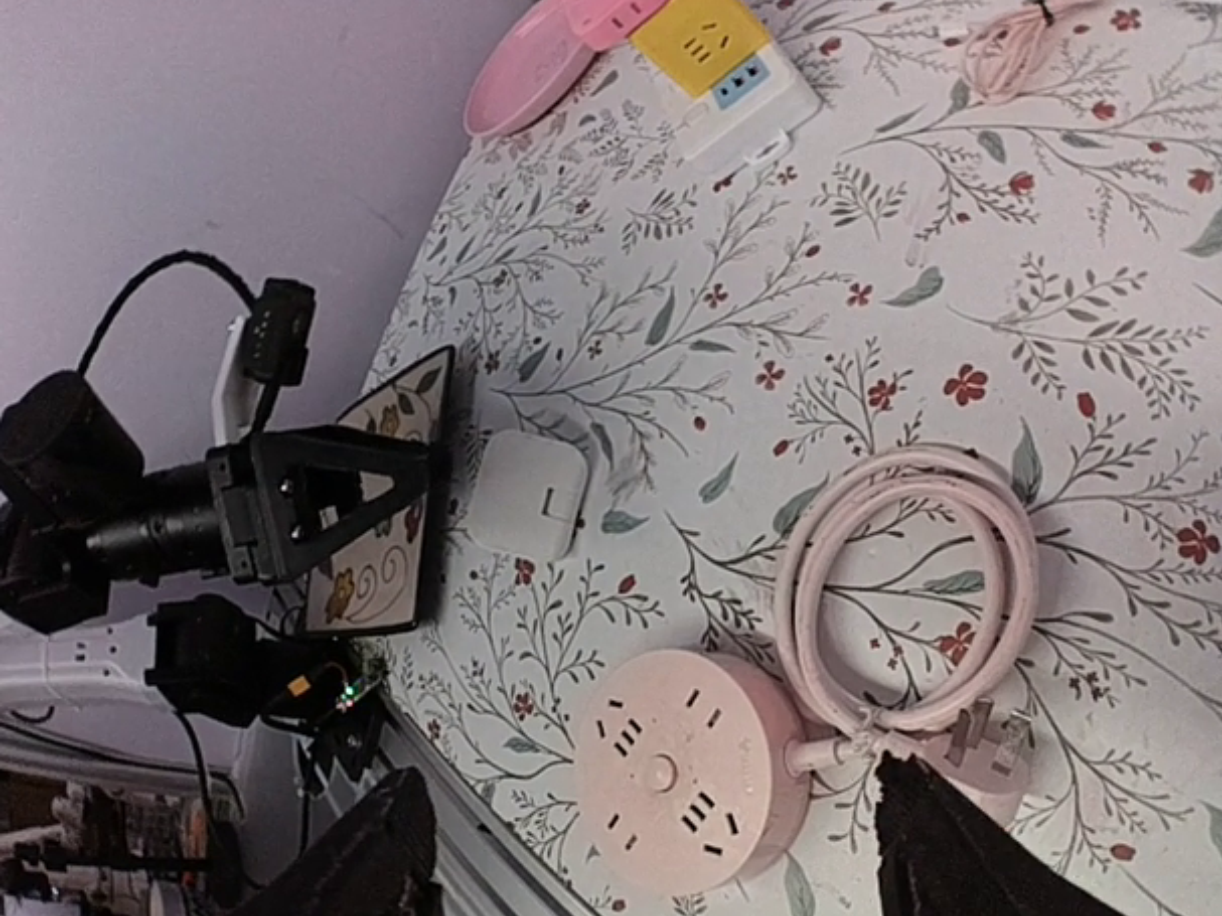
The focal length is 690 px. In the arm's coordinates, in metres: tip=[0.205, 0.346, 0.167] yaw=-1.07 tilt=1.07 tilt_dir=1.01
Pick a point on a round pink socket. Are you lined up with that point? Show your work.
Round pink socket: pixel (685, 770)
Going straight down, the gripper lands at: (968, 749)
Error right in the picture ≈ -0.099 m
Error up in the picture ≈ 0.001 m
Picture right, in the arm's axes = (cos(yaw), sin(yaw)) = (cos(-1.07), sin(-1.07)) = (0.480, -0.877)
Picture up, in the arm's axes = (-sin(yaw), cos(yaw)) = (0.877, 0.480)
Move = error right × picture right + error up × picture up = -0.099 × (0.480, -0.877) + 0.001 × (0.877, 0.480) = (-0.047, 0.087) m
Goal = tip + move = (0.205, 0.346) + (-0.047, 0.087) = (0.158, 0.433) m
Distance to move = √((-0.047)² + 0.087²) = 0.099 m
Lined up (within 0.02 m)? 0.099 ≥ 0.02, so no
